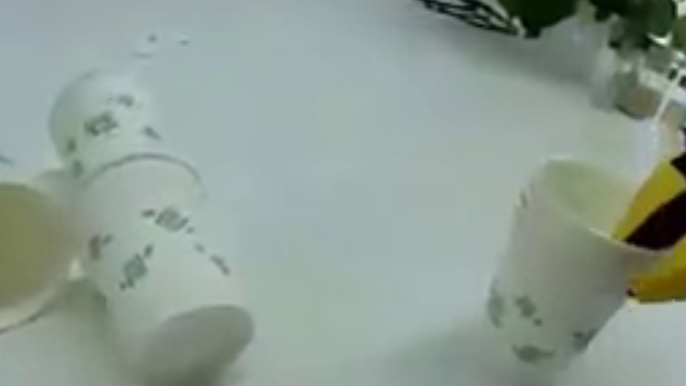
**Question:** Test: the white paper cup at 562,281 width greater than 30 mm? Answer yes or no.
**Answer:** Yes

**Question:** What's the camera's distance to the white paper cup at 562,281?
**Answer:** 247 mm

